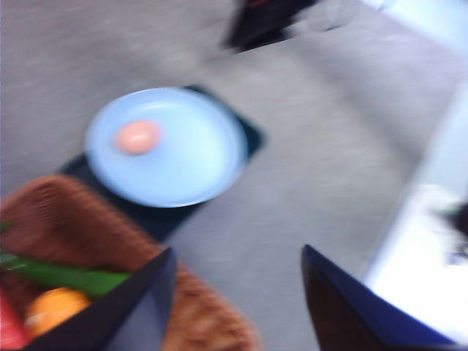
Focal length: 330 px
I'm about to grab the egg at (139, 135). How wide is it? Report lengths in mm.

64

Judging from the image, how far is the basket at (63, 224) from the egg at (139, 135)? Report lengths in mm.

153

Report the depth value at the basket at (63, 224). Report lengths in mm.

397

